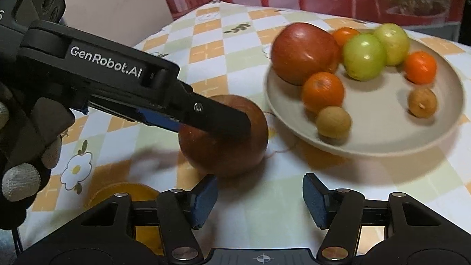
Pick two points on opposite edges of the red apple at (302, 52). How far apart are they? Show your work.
Physical span ≈ 6.6 cm
Edge pixels: (271, 64), (334, 40)
Span in pixels = sqrt((334 - 271)^2 + (64 - 40)^2) = 67 px
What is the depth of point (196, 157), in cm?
16.7
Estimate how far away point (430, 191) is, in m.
0.150
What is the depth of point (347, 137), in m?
0.199
